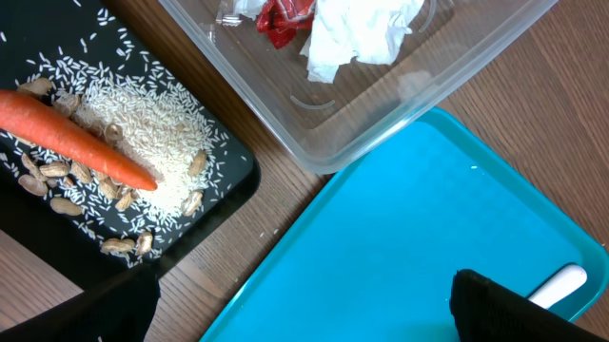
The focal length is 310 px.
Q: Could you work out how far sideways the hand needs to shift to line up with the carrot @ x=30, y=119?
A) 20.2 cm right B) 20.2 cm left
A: B
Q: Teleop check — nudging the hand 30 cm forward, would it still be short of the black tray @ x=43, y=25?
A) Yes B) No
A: B
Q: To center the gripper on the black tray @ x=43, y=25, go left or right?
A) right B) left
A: B
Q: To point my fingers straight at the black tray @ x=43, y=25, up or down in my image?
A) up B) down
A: A
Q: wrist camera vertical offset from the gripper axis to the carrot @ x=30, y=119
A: 0.8 cm up
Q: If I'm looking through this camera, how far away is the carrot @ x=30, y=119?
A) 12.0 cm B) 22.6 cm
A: B
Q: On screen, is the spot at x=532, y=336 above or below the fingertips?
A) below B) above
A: A
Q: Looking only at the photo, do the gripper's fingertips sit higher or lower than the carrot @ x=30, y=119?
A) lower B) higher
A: A
